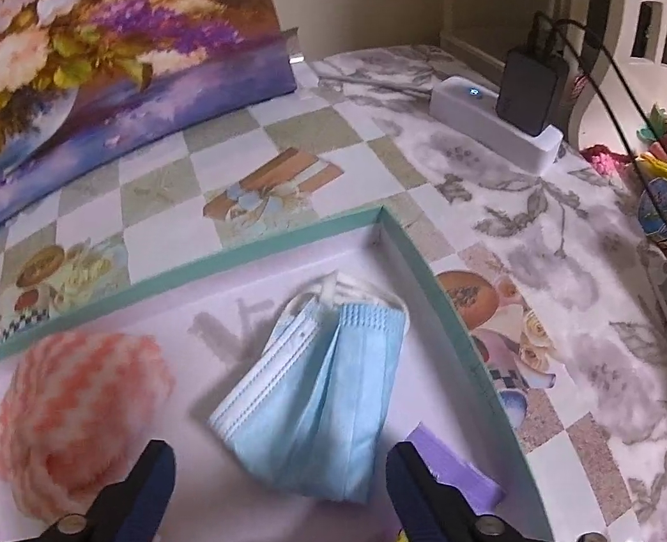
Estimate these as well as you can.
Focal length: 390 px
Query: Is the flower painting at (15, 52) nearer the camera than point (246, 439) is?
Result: nope
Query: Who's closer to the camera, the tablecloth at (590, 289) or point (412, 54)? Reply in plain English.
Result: Comparing how far the tablecloth at (590, 289) and point (412, 54) are from the camera, the nearer is the tablecloth at (590, 289).
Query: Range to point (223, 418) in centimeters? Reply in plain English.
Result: The distance between the lens and point (223, 418) is 15.6 cm.
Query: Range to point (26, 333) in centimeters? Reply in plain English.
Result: Relative to the camera, point (26, 333) sits at a depth of 18.5 cm.
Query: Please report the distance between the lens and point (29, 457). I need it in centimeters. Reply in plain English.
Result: From where the picture was taken, point (29, 457) is about 11.7 cm away.
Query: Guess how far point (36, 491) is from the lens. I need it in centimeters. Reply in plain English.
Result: Relative to the camera, point (36, 491) sits at a depth of 11.0 cm.
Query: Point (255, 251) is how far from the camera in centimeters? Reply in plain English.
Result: Seen from the camera, point (255, 251) lies at a depth of 21.6 cm.
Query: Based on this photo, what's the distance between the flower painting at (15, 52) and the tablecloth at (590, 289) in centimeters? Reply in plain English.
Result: The flower painting at (15, 52) and the tablecloth at (590, 289) sit about 49.7 cm from each other.
